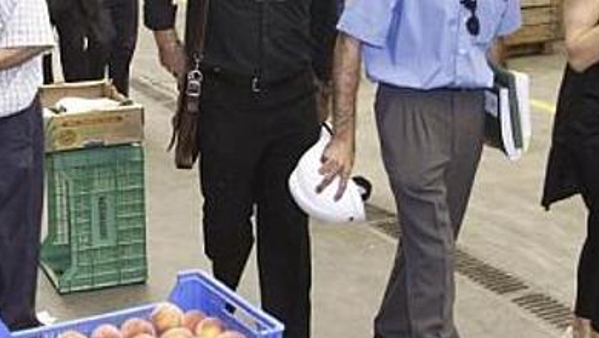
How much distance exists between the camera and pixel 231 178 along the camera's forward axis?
11.3 ft

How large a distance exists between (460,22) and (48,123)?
182 centimetres

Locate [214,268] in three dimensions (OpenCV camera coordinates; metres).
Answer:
(-0.28, 0.32, 3.69)

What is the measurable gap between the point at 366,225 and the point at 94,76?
2227mm

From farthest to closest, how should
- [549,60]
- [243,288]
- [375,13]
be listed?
1. [549,60]
2. [243,288]
3. [375,13]

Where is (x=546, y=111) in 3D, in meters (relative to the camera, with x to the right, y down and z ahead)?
(1.64, -0.39, 7.72)

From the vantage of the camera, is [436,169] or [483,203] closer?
[436,169]

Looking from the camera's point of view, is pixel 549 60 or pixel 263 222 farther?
pixel 549 60

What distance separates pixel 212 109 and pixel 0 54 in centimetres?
65

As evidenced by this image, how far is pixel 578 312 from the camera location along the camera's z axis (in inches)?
144

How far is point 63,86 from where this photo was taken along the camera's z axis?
482 centimetres

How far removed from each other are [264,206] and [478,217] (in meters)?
2.16

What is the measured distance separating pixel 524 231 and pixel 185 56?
2.34 meters

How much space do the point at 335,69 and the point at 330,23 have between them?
32 cm

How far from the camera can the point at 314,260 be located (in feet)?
15.9

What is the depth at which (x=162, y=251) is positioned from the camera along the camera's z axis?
4969 mm

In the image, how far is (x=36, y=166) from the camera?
11.8ft

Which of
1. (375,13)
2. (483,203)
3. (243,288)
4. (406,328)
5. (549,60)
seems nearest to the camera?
(375,13)

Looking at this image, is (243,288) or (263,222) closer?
(263,222)

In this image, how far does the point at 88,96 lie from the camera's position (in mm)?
4761

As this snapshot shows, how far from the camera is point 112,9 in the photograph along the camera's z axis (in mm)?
6960

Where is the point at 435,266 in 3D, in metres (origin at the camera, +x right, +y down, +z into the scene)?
(0.37, 0.27, 3.17)

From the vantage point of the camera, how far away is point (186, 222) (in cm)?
537
